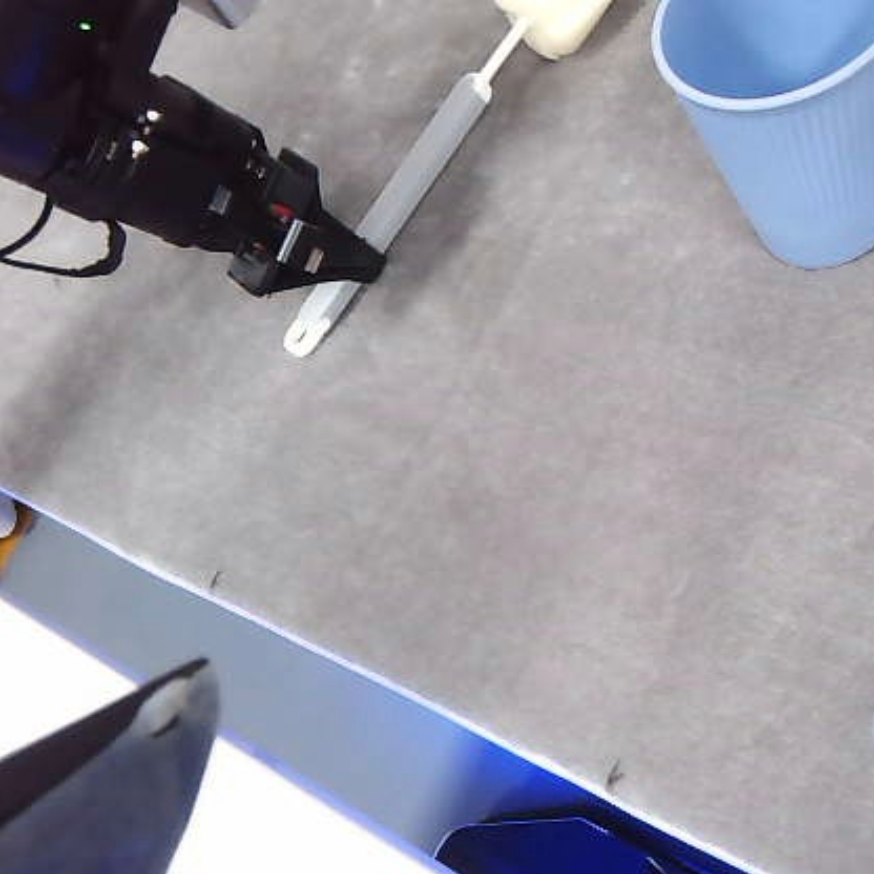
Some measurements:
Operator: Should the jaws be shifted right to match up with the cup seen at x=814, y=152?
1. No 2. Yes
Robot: 2
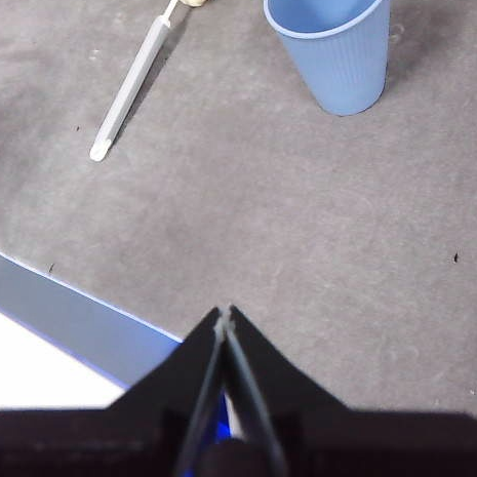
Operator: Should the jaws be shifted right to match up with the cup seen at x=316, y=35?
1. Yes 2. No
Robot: 1
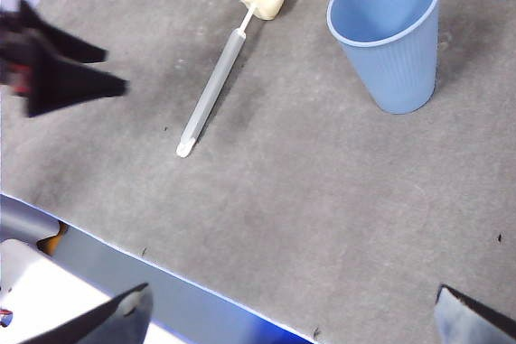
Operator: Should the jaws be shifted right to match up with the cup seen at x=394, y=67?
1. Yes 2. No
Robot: 1
